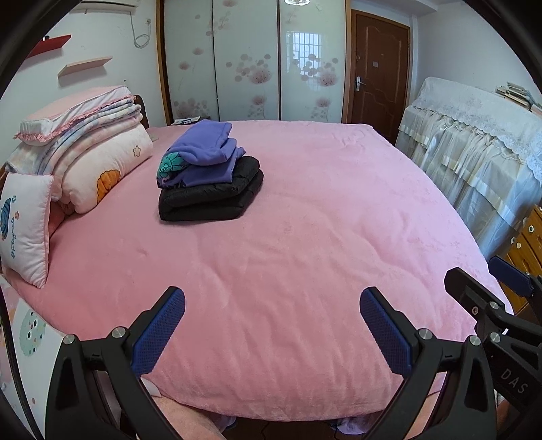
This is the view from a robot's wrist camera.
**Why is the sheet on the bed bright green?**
The sheet isn't green; it is pink.

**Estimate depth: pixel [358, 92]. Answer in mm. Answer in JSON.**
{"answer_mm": 2160}

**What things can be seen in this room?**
Bed, folded clothes, pillows, folded bedding, wardrobe, door, wall shelves, cloth-covered furniture

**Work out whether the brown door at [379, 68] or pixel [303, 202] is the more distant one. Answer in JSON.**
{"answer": "brown door at [379, 68]"}

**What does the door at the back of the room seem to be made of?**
It seems to be made of wood.

